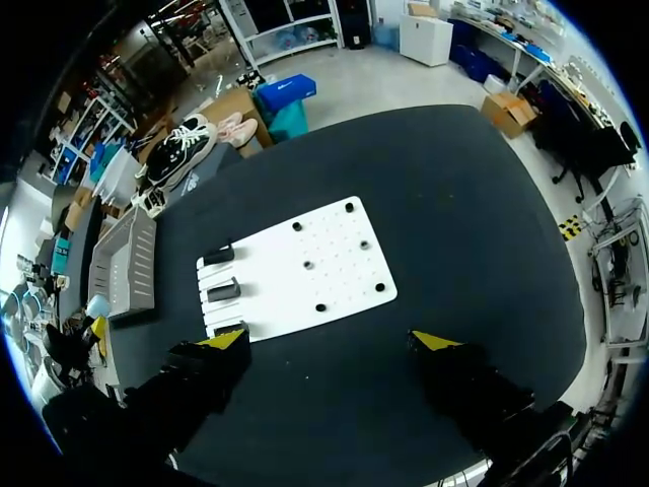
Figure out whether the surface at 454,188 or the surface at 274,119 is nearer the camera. the surface at 454,188
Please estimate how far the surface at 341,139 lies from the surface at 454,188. approximately 220 millimeters
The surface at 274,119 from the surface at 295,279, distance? approximately 1153 millimeters
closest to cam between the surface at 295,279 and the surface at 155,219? the surface at 295,279
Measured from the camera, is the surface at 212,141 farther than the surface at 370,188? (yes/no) yes
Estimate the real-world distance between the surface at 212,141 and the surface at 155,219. approximately 350 millimeters
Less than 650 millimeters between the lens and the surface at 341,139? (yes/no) yes
